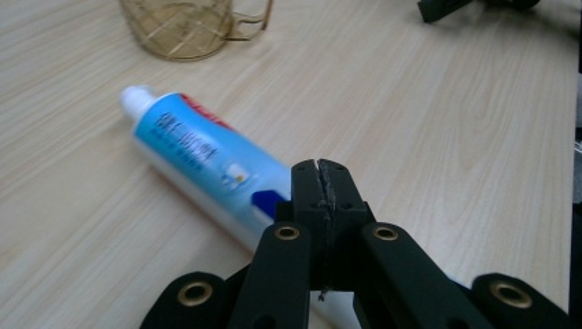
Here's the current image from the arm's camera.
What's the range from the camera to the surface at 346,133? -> 7.6in
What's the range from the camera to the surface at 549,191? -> 7.7in
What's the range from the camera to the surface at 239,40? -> 8.4in
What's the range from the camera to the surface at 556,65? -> 10.8in
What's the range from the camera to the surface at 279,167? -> 5.4in
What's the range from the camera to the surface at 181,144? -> 5.3in
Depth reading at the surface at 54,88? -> 7.1in
